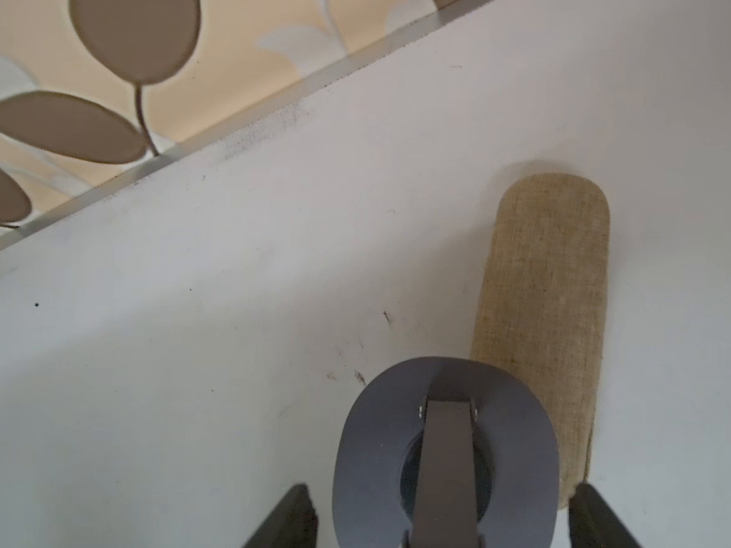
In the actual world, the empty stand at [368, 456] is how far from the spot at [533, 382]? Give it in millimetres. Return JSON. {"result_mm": 80}
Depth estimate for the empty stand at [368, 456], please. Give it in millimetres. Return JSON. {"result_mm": 158}
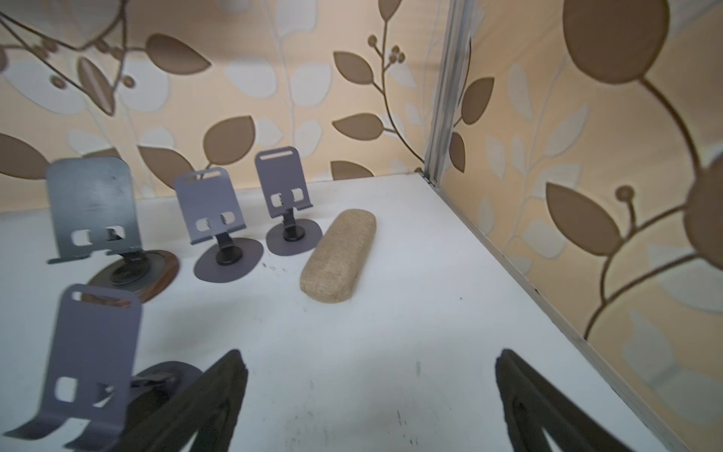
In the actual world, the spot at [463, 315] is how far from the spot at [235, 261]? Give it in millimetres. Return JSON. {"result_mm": 302}
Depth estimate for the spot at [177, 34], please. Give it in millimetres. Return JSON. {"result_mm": 389}
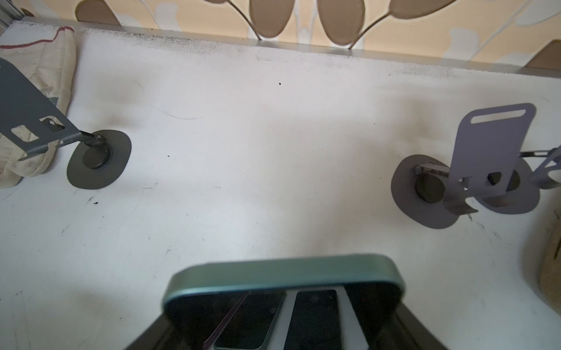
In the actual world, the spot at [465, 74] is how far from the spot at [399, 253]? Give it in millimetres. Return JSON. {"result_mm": 280}
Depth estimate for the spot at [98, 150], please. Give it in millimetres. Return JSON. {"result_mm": 268}
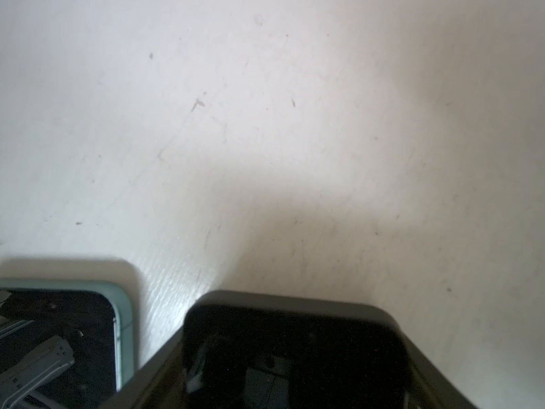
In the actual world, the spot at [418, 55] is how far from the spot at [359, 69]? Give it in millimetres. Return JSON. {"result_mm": 26}
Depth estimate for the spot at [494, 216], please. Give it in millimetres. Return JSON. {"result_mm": 93}
